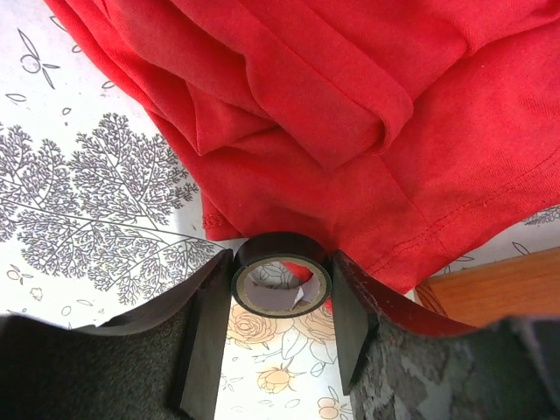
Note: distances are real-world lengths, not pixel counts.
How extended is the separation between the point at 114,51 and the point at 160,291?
10.5 centimetres

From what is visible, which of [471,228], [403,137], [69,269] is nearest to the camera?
[403,137]

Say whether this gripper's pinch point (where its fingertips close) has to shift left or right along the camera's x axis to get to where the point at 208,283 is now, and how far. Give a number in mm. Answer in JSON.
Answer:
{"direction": "left", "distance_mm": 22}

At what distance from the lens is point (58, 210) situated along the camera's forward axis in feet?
0.491

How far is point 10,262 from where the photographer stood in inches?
6.36

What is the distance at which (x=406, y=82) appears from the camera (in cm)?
10.4

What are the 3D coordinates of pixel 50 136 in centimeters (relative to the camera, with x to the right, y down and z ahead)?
(-9.4, -3.2, 13.7)

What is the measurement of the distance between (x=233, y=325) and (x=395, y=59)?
136mm

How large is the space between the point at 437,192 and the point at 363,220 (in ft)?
0.093

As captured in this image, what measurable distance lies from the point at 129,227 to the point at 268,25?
103 mm

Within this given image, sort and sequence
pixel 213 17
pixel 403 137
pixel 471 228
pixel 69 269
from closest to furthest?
pixel 213 17
pixel 403 137
pixel 471 228
pixel 69 269

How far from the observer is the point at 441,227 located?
136 millimetres

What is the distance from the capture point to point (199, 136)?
0.380ft

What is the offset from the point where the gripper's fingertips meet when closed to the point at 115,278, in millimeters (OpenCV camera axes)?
(-79, 12, 13)

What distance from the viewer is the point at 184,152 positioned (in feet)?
0.402

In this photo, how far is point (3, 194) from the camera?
148 mm

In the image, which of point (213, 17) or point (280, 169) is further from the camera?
point (280, 169)

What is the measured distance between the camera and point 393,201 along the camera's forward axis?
0.127 metres

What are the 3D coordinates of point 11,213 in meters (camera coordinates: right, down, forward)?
(-0.121, 0.000, 0.151)

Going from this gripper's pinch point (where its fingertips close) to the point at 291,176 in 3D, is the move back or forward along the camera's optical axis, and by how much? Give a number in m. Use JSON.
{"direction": "back", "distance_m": 0.027}

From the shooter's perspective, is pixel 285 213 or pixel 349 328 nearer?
pixel 349 328

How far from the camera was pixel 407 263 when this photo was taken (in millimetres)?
146

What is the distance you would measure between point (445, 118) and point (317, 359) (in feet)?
0.425

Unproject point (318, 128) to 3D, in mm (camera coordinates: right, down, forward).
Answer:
(11, -27, 107)

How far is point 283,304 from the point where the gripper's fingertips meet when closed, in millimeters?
22

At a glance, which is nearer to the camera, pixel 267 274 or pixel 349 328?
pixel 349 328

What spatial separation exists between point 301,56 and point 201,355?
8.8 centimetres
